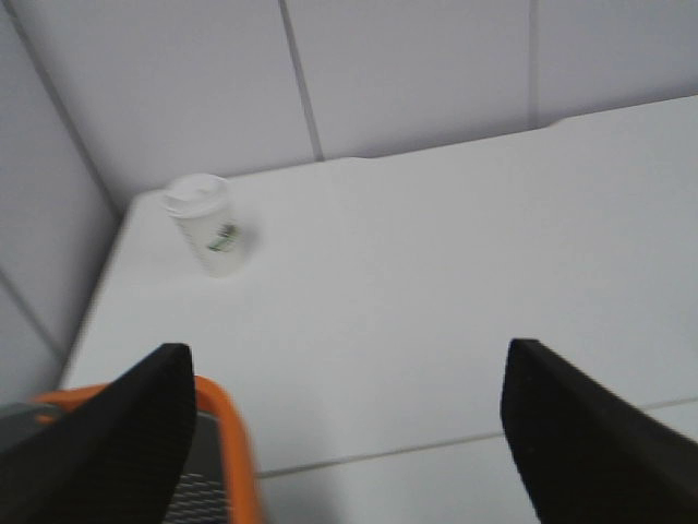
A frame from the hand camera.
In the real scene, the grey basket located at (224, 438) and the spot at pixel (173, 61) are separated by 71.7 centimetres, point to point.
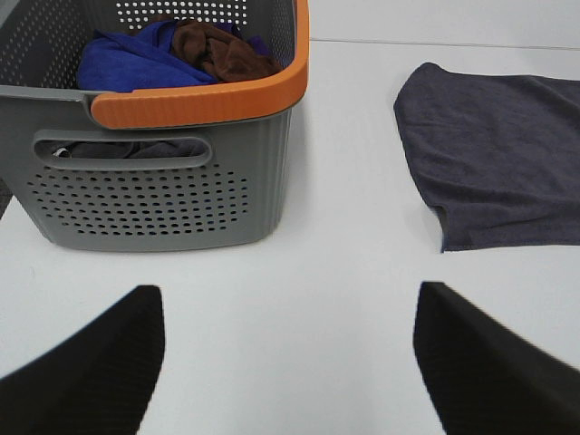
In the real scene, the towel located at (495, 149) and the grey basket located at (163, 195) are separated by 40.2 centimetres, point to point.
